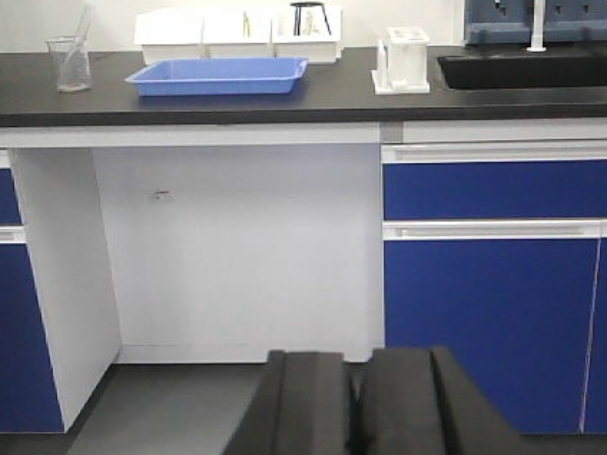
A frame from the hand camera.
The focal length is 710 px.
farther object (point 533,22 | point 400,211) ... point 533,22
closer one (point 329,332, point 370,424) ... point 370,424
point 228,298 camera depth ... 1.77 m
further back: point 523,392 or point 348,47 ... point 348,47
